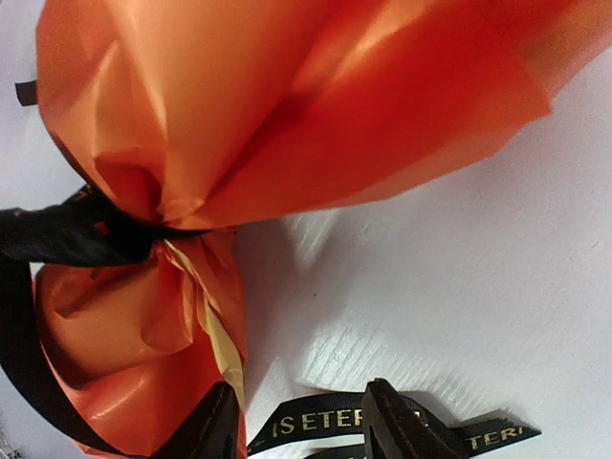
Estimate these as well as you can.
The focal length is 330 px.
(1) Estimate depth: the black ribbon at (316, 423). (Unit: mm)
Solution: ~140 mm.
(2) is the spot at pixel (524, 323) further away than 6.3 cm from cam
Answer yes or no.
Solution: Yes.
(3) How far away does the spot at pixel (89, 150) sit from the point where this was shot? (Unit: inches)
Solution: ~3.3 in.
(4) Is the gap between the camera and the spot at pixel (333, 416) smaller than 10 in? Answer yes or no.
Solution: Yes.
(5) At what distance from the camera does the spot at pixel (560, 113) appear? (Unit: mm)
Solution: ~97 mm.
